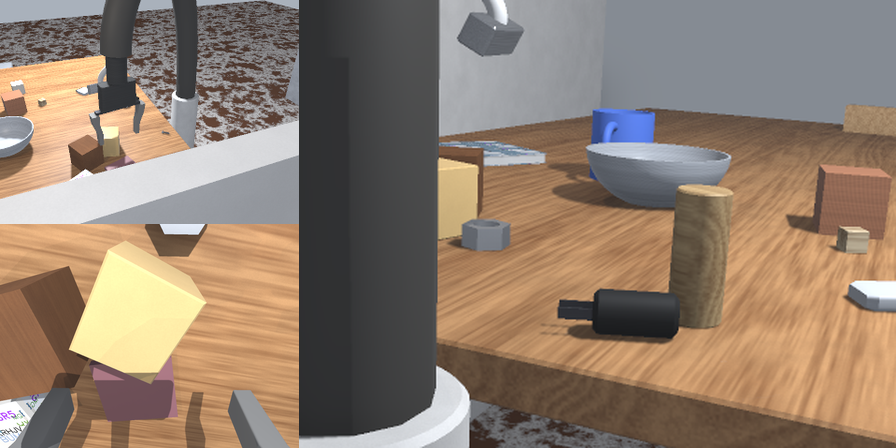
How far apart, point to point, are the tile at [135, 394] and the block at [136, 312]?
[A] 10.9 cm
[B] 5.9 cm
[A] 10.9 cm
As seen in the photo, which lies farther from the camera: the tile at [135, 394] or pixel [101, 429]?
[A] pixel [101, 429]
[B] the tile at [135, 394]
[A] pixel [101, 429]
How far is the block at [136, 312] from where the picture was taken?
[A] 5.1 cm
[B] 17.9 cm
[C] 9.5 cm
[C] 9.5 cm
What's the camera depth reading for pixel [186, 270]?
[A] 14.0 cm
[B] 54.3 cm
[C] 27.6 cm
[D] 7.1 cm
[A] 14.0 cm
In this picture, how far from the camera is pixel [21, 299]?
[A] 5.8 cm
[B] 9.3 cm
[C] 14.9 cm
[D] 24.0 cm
[B] 9.3 cm
